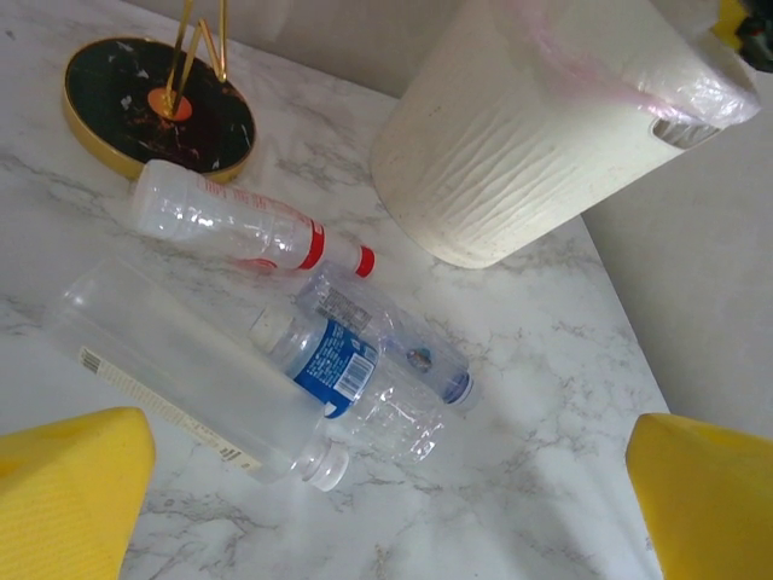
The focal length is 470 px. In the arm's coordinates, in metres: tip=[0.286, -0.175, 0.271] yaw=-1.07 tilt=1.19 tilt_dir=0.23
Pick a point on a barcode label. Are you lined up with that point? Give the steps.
Barcode label: at (92, 361)
Going straight down, the gripper lands at: (147, 543)
Error right in the image ≈ -0.060 m
Error up in the image ≈ 0.088 m
Image right, in the arm's axes = (cos(yaw), sin(yaw)) = (cos(-1.07), sin(-1.07)) = (0.480, -0.877)
Image up, in the arm's axes = (-sin(yaw), cos(yaw)) = (0.877, 0.480)
Move = error right × image right + error up × image up = -0.060 × (0.480, -0.877) + 0.088 × (0.877, 0.480) = (0.048, 0.095) m
New position = tip + move = (0.286, -0.175) + (0.048, 0.095) = (0.334, -0.080) m
Distance to move = √(0.048² + 0.095²) = 0.106 m
Lined up (within 0.02 m)? 0.106 ≥ 0.02, so no
